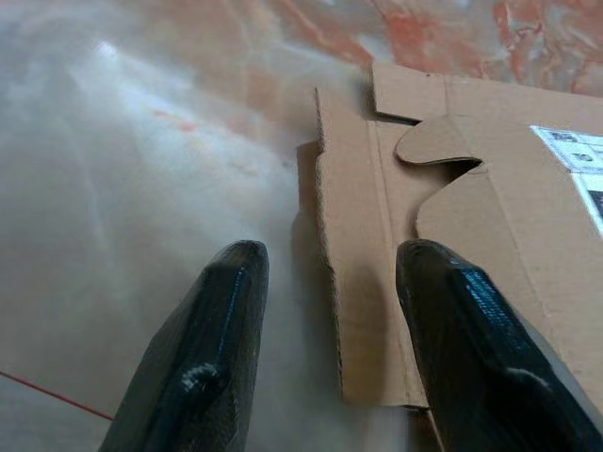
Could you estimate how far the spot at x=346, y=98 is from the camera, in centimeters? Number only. 15.7
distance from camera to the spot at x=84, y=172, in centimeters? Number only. 11.7
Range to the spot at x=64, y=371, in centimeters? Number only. 9.2
